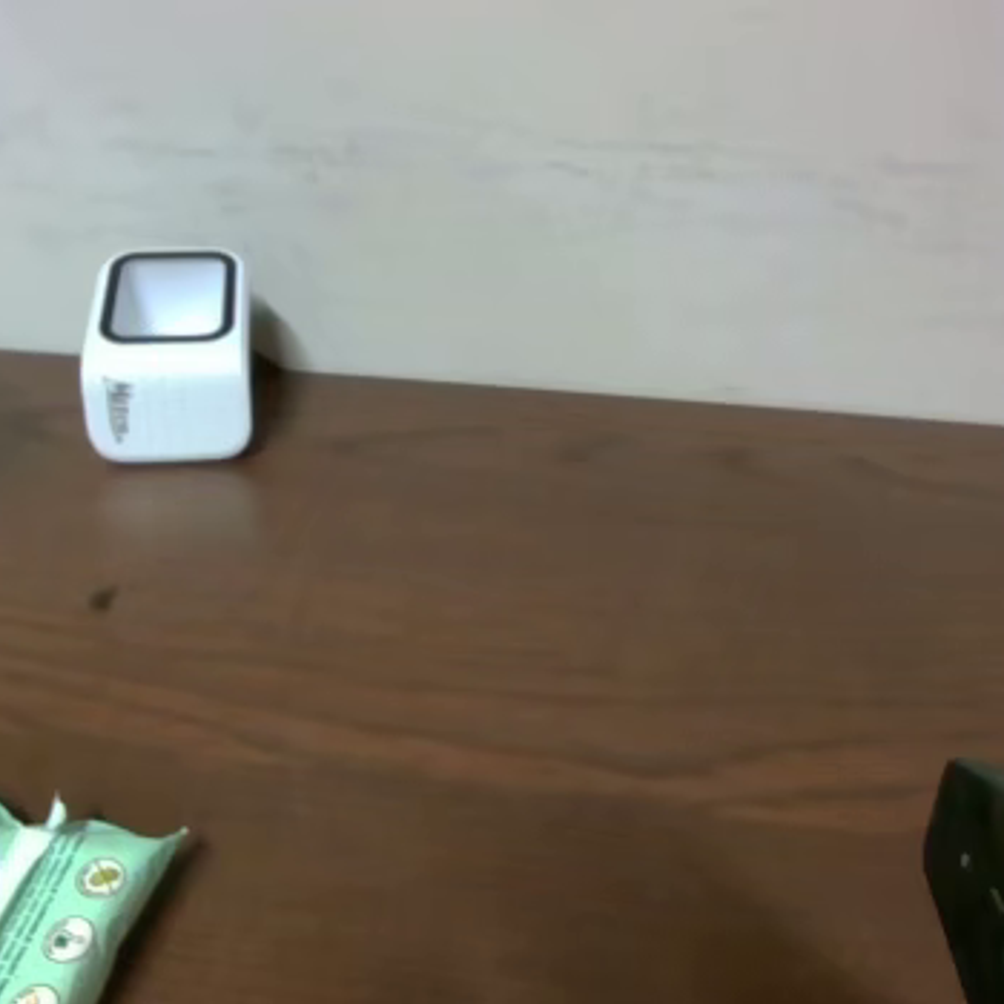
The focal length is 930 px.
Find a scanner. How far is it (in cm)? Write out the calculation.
Location: (170, 357)
Edge pixels: (81, 357), (251, 357)
Size in the image = 251 - 81 = 170 px
Real size ≈ 8.8 cm
Distance from the camera = focal length · real size / size in the image = 930 · 8.8 / 170 = 48.1 cm
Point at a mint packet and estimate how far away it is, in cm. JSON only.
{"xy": [64, 905], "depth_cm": 24.7}
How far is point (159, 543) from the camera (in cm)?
44.6
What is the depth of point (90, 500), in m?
0.48
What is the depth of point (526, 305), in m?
0.59
